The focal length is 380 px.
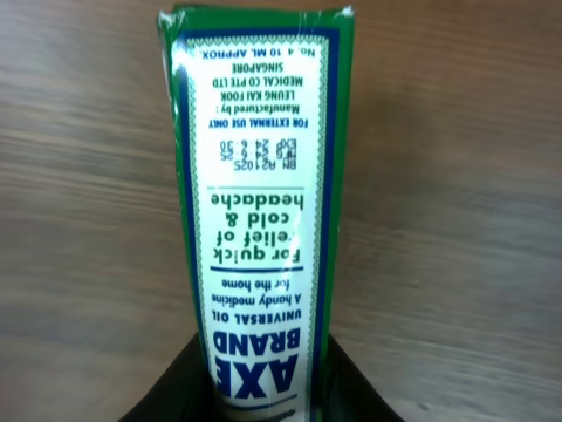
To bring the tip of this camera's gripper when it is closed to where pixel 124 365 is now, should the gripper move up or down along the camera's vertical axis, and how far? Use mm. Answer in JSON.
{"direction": "down", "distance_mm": 22}

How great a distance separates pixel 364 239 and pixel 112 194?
0.287 feet

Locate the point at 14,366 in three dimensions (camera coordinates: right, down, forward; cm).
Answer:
(-9.9, 5.8, 13.6)

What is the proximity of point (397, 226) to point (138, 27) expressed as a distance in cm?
10.7

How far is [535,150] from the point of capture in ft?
0.42

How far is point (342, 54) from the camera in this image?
0.06m

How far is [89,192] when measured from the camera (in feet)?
0.41

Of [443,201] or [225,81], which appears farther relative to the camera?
[443,201]

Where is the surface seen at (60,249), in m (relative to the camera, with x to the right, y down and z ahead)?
(-0.077, 0.013, 0.129)

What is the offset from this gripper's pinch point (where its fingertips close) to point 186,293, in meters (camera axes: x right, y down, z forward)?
(-0.029, -0.005, 0.039)

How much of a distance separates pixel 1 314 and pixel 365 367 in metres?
0.13

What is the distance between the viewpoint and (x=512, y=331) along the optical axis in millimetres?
140

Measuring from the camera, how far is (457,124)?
12.7cm

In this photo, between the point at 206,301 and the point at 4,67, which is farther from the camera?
the point at 4,67

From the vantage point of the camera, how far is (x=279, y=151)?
6.2cm

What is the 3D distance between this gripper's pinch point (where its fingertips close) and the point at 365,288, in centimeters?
5.4

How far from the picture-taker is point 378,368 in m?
0.14

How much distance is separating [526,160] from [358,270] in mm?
67

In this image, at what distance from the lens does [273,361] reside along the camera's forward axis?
0.07 metres

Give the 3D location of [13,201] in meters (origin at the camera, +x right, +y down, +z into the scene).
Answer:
(-0.092, -0.003, 0.125)

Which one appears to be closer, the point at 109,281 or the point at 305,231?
the point at 305,231

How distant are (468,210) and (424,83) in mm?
45

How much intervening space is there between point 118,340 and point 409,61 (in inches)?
5.46

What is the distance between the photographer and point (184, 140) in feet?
0.21

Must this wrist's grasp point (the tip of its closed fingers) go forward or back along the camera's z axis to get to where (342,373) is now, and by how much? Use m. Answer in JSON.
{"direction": "back", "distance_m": 0.025}
